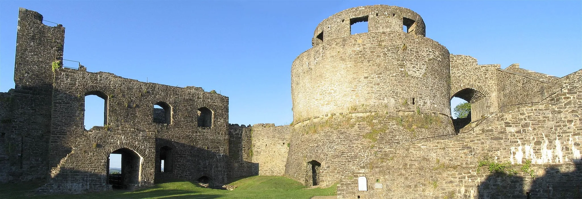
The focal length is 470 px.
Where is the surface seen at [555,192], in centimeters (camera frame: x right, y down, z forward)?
(924, 326, 1658)

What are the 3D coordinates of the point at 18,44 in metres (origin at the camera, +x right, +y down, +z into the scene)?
(-14.60, -2.95, 25.38)

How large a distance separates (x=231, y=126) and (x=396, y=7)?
13348 mm

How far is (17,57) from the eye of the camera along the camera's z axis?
82.9 ft

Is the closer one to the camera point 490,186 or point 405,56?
point 490,186

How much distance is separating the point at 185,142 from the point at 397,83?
1283 centimetres

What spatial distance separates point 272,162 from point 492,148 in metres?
16.7

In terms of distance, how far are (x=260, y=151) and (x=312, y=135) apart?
26.7 feet

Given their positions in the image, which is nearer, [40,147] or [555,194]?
[555,194]

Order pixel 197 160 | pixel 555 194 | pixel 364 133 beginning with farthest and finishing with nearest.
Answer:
1. pixel 197 160
2. pixel 364 133
3. pixel 555 194

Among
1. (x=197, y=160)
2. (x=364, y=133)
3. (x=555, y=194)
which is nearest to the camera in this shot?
(x=555, y=194)

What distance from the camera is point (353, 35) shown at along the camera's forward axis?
2441cm

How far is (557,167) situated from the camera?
55.1 ft

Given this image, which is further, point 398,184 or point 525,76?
point 525,76

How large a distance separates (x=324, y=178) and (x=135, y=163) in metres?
10.1

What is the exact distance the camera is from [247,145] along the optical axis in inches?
1266

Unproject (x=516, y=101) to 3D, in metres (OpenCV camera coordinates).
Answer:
(11.26, 0.11, 23.62)

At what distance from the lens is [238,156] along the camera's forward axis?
31.6 meters

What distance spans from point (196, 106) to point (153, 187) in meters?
6.34

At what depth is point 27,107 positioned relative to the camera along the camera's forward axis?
2519cm

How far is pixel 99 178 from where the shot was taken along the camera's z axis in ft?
76.7

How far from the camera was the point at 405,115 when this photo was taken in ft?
75.8

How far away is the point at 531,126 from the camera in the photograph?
57.0 ft
